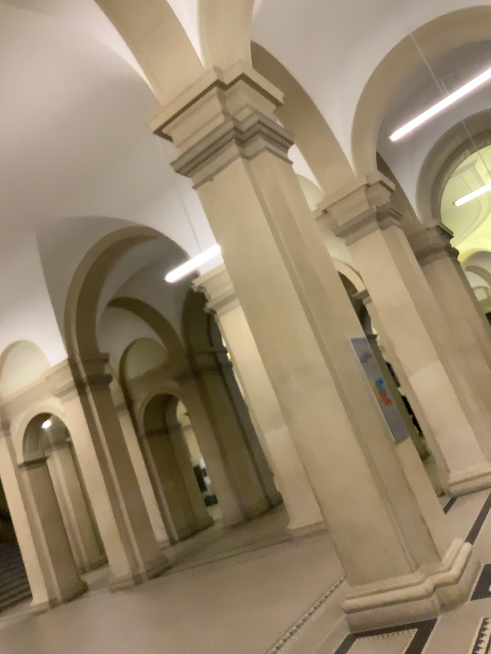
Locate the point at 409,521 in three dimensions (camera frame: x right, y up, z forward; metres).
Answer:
(1.26, -1.54, 4.20)

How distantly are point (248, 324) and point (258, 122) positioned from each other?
1.84 m

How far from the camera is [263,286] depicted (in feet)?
15.5

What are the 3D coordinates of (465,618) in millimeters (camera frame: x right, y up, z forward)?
(1472, -1985, 3658)

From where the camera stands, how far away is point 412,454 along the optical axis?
457 centimetres

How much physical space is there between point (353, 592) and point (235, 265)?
2813mm

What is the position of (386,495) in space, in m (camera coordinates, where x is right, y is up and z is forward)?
(1.09, -1.35, 4.22)

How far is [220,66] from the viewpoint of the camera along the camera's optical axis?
4.89 metres

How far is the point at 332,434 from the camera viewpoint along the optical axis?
436 cm

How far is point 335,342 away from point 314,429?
0.72 meters

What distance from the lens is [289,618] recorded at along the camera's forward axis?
485cm

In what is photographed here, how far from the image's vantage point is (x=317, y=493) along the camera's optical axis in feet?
14.6

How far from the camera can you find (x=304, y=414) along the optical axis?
14.7ft

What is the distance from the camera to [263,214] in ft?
15.6

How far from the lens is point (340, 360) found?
14.7 ft
